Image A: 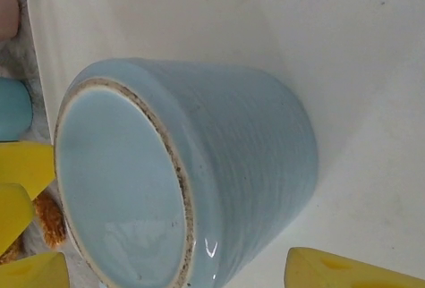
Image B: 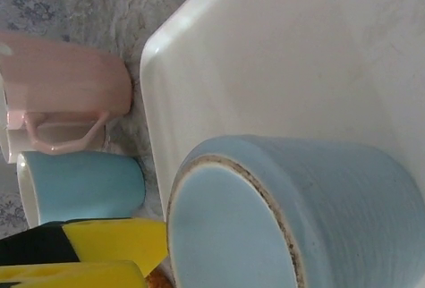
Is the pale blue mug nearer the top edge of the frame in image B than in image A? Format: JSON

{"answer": "no"}

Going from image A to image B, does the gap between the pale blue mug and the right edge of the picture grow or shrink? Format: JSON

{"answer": "shrink"}

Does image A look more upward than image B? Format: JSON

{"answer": "no"}

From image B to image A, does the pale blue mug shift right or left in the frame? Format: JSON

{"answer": "left"}

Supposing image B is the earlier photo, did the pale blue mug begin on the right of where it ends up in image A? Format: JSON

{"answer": "yes"}

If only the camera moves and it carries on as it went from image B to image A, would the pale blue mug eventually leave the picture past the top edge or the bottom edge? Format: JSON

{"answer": "the top edge"}

